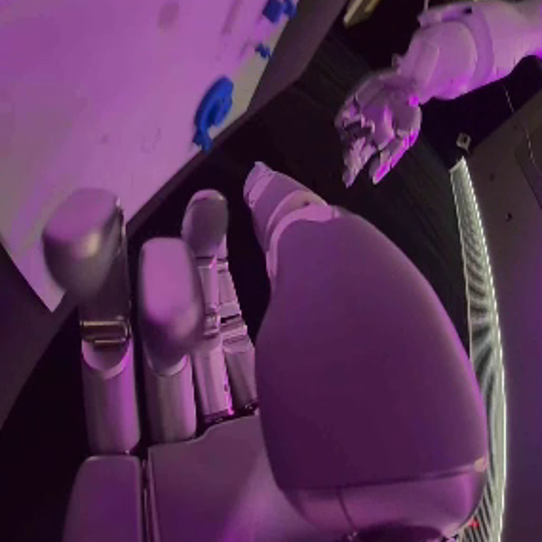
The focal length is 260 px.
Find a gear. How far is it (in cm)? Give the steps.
Location: (213, 111)
Edge pixels: (196, 146), (230, 78)
Size in pixels = √((230 − 196)² + (146 − 78)²) = 76 px
Physical size ≈ 8.2 cm
Distance from the camera = focal length × physical size ÷ size in pixels = 260 × 8.2 ÷ 76 = 28.1 cm
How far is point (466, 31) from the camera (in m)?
0.237
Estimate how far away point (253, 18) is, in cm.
22.5
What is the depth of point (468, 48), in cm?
24.4
